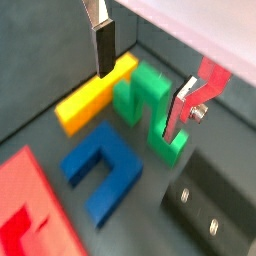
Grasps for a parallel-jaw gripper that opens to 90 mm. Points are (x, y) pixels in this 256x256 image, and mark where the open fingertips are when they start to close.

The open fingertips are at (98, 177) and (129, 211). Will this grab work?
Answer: Yes

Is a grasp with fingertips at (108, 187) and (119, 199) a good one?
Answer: No

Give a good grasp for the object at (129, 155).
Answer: [[103, 173], [133, 206]]

